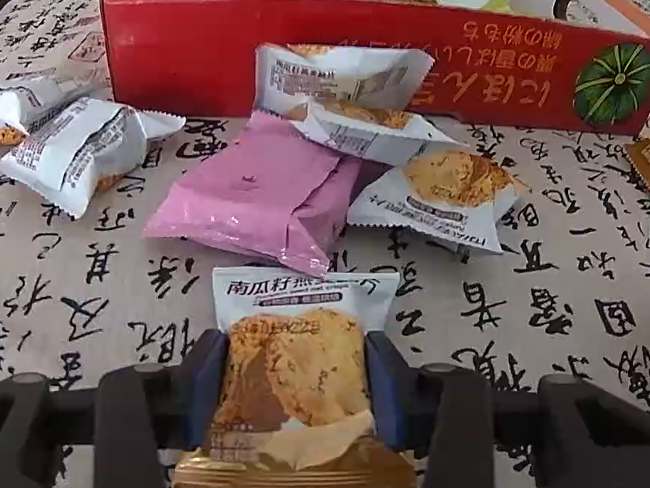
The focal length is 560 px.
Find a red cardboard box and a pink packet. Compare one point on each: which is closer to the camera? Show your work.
Red cardboard box: pixel (588, 69), depth ≈ 27.9 cm
Pink packet: pixel (273, 197), depth ≈ 20.9 cm
Depths: 20.9 < 27.9
Answer: pink packet
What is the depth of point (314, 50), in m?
0.246
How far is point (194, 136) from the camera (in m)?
0.282
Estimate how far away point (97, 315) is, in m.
0.189
